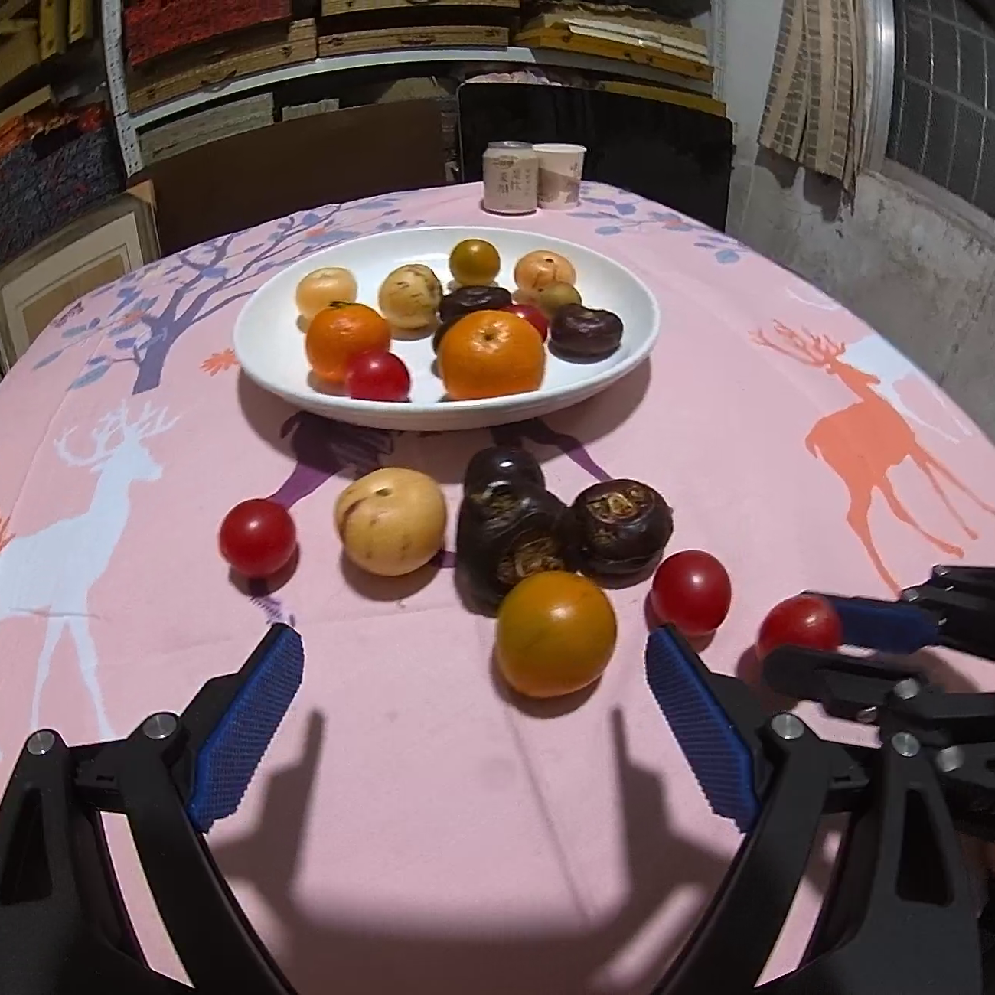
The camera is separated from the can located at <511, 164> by 437 mm.
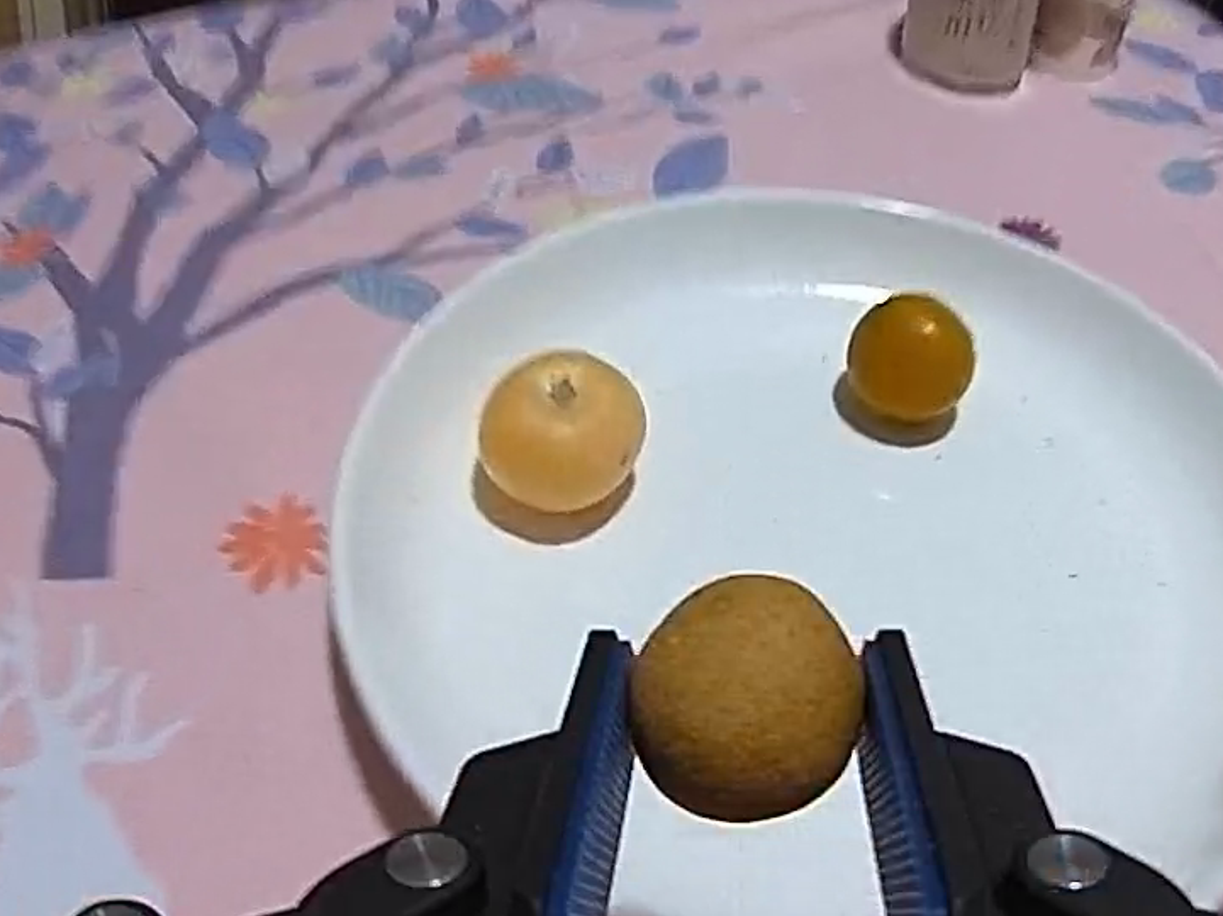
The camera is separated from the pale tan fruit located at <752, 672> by 109 mm.
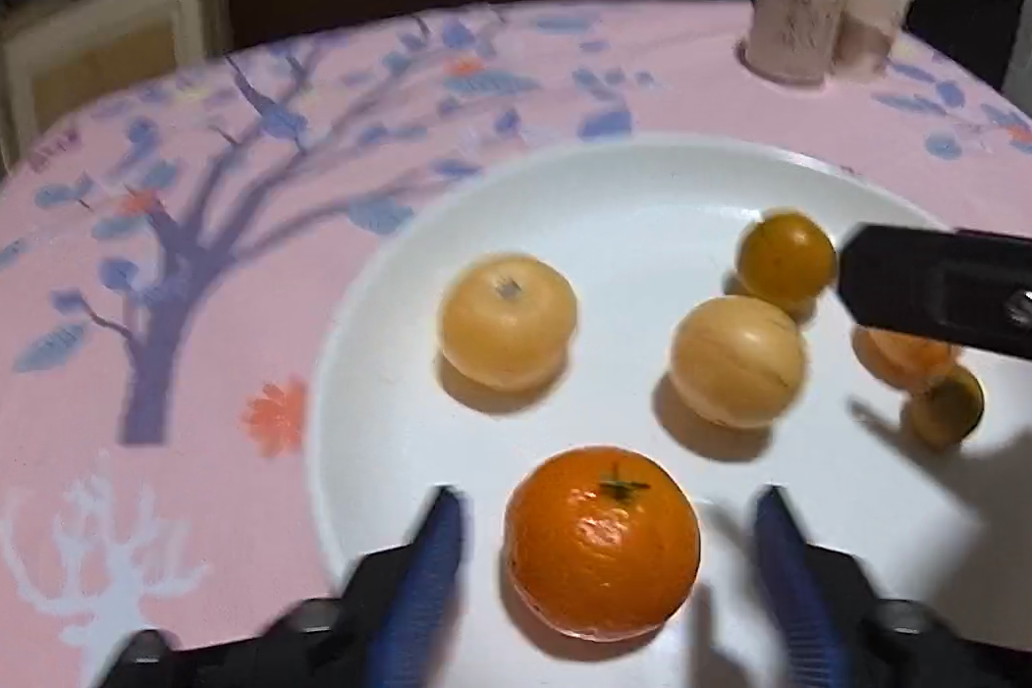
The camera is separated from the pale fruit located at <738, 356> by 161 mm.
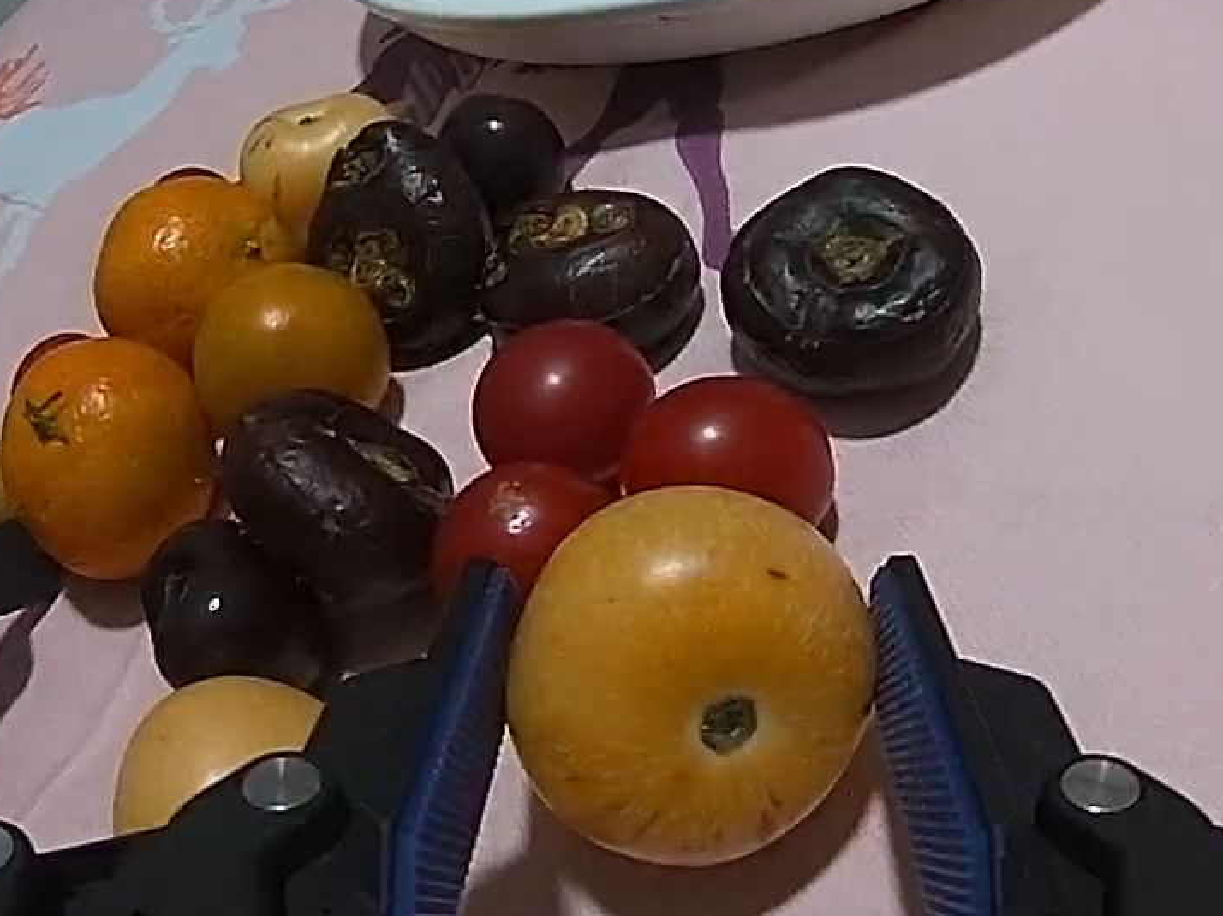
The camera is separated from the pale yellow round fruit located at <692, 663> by 106 mm.
